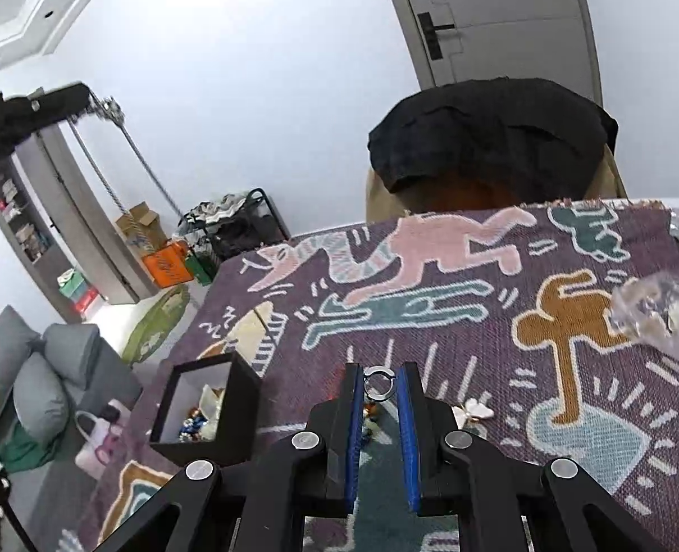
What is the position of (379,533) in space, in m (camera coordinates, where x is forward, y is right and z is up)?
(0.217, 0.026, -0.203)

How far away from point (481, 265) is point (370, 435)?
0.835 feet

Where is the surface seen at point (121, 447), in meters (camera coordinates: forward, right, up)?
(0.375, -0.318, -0.235)

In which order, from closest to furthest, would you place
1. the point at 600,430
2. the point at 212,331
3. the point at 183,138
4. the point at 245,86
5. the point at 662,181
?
the point at 600,430 → the point at 212,331 → the point at 662,181 → the point at 245,86 → the point at 183,138

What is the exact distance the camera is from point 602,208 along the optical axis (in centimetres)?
37.6

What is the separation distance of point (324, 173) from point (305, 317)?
5.035 feet

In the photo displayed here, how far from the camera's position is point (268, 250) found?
0.62 m

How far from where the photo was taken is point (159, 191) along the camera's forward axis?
7.337 feet

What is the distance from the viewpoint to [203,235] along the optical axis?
7.138ft

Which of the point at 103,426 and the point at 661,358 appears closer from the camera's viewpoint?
the point at 661,358

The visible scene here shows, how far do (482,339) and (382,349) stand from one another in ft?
0.36

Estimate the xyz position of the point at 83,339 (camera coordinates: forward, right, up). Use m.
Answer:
(1.297, -1.232, -0.282)

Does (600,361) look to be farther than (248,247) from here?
No

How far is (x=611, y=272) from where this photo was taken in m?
0.31

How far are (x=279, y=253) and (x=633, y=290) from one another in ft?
1.75

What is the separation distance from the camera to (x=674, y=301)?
214 millimetres

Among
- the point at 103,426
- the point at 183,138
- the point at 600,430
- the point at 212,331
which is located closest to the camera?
the point at 600,430

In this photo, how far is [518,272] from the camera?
14.94 inches

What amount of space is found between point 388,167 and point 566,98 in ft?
1.24

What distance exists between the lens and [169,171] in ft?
6.88

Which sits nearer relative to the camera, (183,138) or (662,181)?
(662,181)

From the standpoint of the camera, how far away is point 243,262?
0.64m

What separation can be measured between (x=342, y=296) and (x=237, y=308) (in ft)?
0.63
